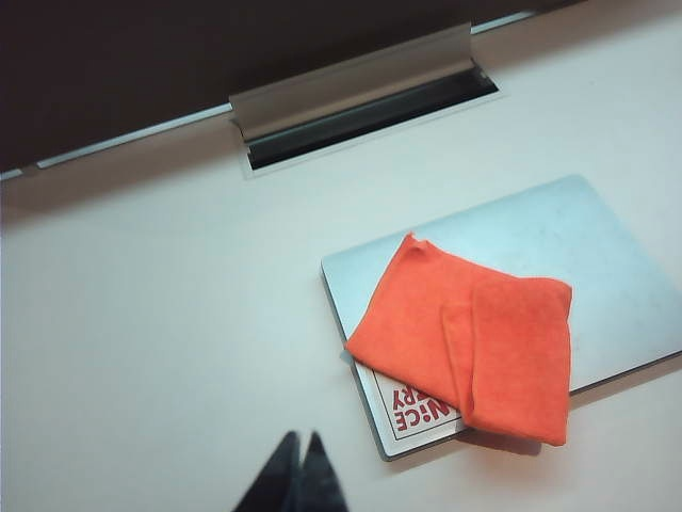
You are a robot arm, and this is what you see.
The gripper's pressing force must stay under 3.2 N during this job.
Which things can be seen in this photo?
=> Laptop, orange cloth, sticker, white table, flap opening, gripper tips
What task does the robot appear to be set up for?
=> Possibly wiping or handling a cloth
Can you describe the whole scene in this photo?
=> A closed silver laptop lies on a white table with a folded orange cloth on top of it, partly covering a sticker with red lettering. Behind it is a rectangular opening in the tabletop with a raised flap, and dark gripper tips show at the bottom edge.
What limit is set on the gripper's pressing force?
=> The pressing force must stay under 3.2 N.
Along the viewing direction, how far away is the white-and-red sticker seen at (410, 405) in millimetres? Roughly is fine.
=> about 445 millimeters
